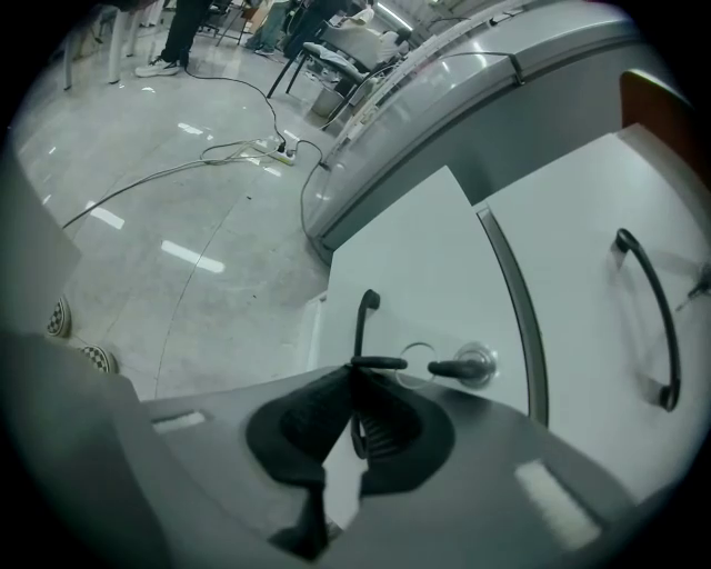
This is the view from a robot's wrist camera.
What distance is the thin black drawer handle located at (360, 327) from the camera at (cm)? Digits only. 13.0
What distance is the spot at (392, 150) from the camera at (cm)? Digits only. 27.6
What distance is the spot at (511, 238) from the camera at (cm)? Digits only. 10.9
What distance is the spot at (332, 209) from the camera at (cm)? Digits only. 41.8
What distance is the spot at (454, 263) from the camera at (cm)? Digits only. 10.9
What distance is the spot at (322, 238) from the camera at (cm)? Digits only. 53.5
